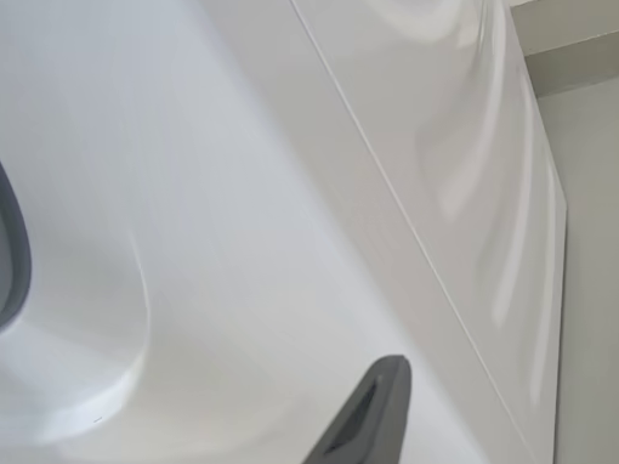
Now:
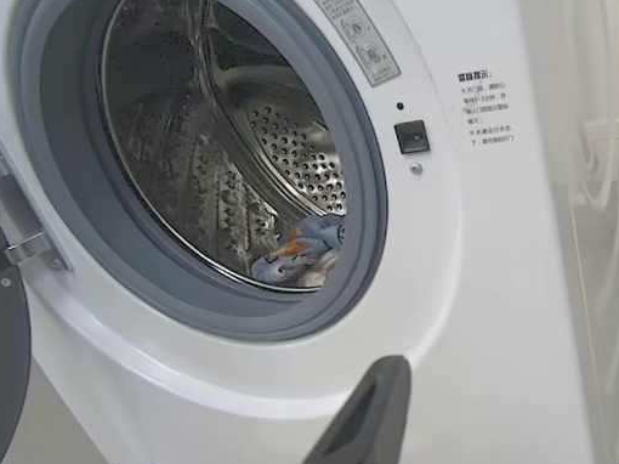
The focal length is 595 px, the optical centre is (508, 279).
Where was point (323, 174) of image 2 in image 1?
hidden
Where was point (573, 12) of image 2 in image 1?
out of view
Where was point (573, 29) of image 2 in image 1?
out of view
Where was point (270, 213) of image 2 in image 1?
hidden
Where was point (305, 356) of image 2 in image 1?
[17, 356]
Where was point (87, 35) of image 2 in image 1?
out of view
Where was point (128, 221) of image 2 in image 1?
out of view
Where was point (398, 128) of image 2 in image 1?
out of view
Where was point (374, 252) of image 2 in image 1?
out of view
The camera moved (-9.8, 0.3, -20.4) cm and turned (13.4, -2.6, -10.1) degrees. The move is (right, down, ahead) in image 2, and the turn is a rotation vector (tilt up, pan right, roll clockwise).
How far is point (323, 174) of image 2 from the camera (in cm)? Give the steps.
Same point in image 1: hidden, so can't triangulate
Depth: about 81.1 cm
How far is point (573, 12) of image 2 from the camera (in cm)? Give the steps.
Same point in image 1: out of view, so can't triangulate
Depth: about 46.9 cm
